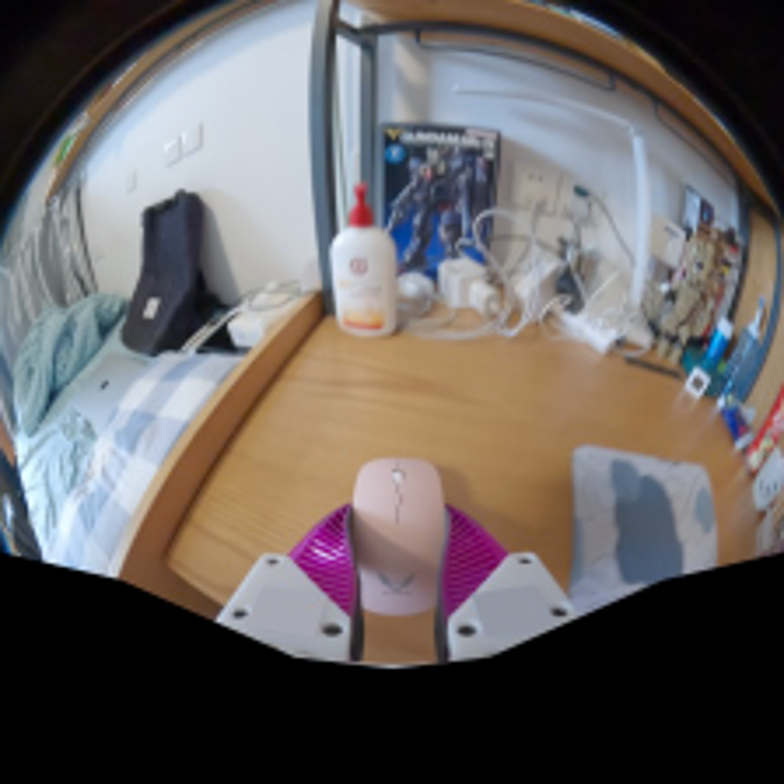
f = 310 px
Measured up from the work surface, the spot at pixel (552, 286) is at 7.2 centimeters.
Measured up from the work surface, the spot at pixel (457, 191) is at 18.4 centimeters.
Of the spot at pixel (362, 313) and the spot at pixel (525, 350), the spot at pixel (362, 313) is higher.
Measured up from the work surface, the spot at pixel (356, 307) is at 5.0 centimeters.
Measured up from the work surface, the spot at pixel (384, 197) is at 16.5 centimeters.
